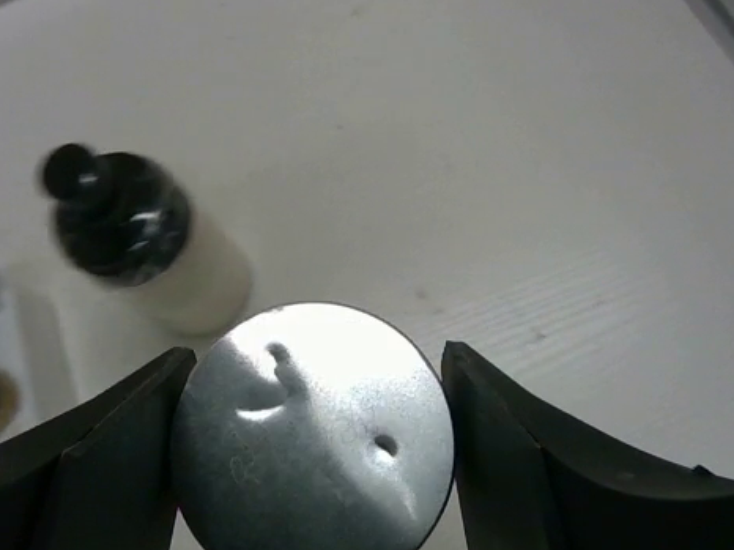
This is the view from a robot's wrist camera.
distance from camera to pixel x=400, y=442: 11.4 cm.
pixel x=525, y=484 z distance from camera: 8.5 cm.
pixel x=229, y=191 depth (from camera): 38.0 cm.
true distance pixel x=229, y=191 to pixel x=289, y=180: 3.8 cm.
